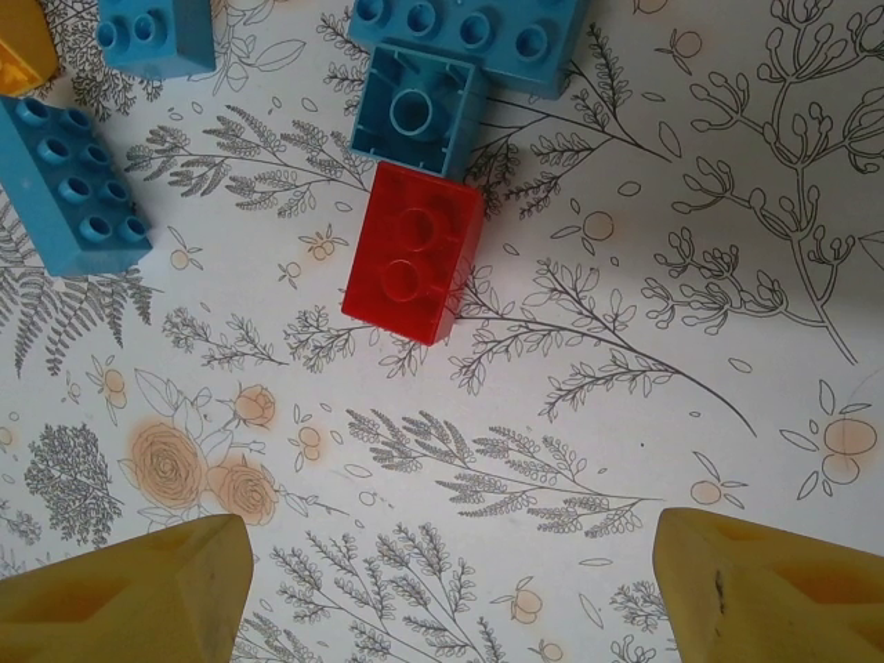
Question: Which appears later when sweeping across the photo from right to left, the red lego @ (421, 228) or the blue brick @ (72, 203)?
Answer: the blue brick

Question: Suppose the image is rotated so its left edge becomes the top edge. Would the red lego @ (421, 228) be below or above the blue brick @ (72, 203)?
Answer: below

